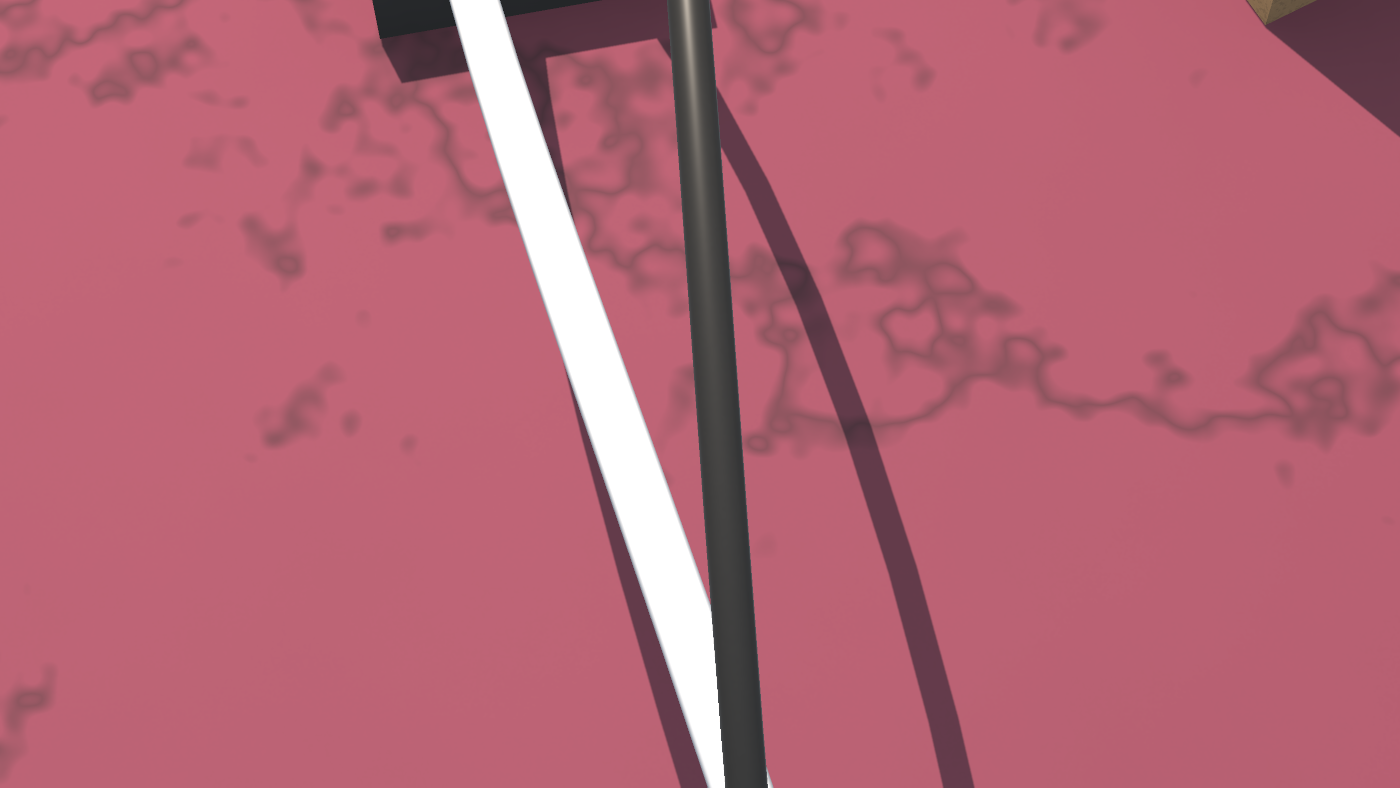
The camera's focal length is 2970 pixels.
### which is deeper the spot at (x=424, y=14) or the spot at (x=620, y=511)
the spot at (x=424, y=14)

### Report the depth value at the spot at (x=606, y=533).
59.4 centimetres

### Estimate depth: the spot at (x=780, y=166).
62.9 centimetres

### How much distance separates the camera from the spot at (x=1278, y=10)?
63.9 centimetres

### Range to the spot at (x=385, y=389)?
60.8 centimetres

### Estimate depth: the spot at (x=235, y=53).
64.2 centimetres

